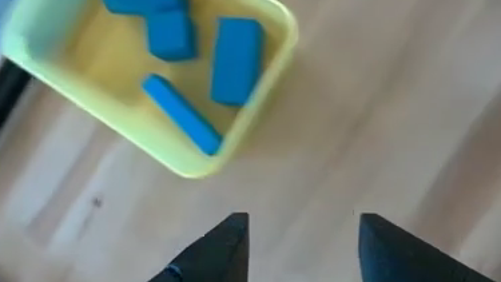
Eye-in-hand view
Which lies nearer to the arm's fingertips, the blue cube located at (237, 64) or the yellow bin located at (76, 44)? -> the blue cube
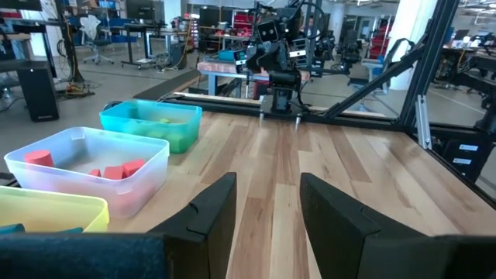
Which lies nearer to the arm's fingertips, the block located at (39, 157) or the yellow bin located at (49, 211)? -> the yellow bin
